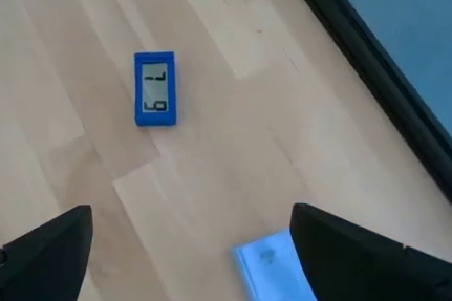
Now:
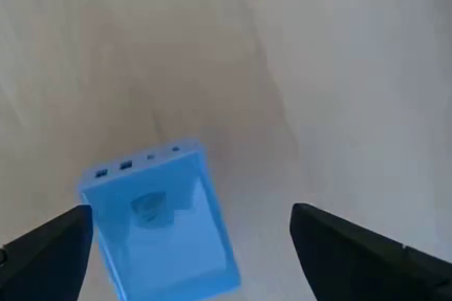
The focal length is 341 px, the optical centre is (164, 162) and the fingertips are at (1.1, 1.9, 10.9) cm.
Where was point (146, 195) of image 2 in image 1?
[267, 251]
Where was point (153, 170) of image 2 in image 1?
[269, 239]
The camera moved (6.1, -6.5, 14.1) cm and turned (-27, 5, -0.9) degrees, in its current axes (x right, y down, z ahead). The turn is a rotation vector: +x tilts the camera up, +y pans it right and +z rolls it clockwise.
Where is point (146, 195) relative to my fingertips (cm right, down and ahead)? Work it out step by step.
Same point in image 1: (267, 251)
Lens distortion: small
Corrected for the turn = (267, 251) rotated by (27, -5, 0.9) degrees = (234, 88)
Parallax in y = 88 - 195 = -107 px
Pixels from centre = 88 - 162 = -74 px
Depth = (focal length * move down - pixels from centre * move ahead) / parallax = (341 * (-6.5) - (-74) * 14.1) / (-107) = (-2216.5 - (-1043.4)) / (-107) = -1173.1 / (-107) = 11.0 cm
Right of the camera = (x - centre x) * depth / focal length = (146 - 164) * 11.0 / 341 = -0.6 cm
Down from the camera = (y - centre y) * depth / focal length = (195 - 162) * 11.0 / 341 = 1.1 cm
From the fingertips = (right, down, depth) - fingertips = (-0.6, 1.1, 11.0) - (1.1, 1.9, 10.9) = (-1.7, -0.8, 0.1) cm
Is that point where the fingertips would close? yes
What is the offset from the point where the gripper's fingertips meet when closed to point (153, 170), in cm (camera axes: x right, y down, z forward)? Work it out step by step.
Same point in image 1: (269, 239)
Lens distortion: small
Corrected for the turn = (269, 239) rotated by (27, -5, 0.9) degrees = (237, 77)
Parallax in y = 77 - 170 = -93 px
Pixels from centre = 77 - 162 = -85 px
Depth = (focal length * move down - pixels from centre * move ahead) / parallax = (341 * (-6.5) - (-85) * 14.1) / (-93) = (-2216.5 - (-1198.5)) / (-93) = -1018 / (-93) = 10.9 cm
Right of the camera = (x - centre x) * depth / focal length = (153 - 164) * 10.9 / 341 = -0.4 cm
Down from the camera = (y - centre y) * depth / focal length = (170 - 162) * 10.9 / 341 = 0.3 cm
From the fingertips = (right, down, depth) - fingertips = (-0.4, 0.3, 10.9) - (1.1, 1.9, 10.9) = (-1.5, -1.6, 0.0) cm
Is that point where the fingertips would close? maybe
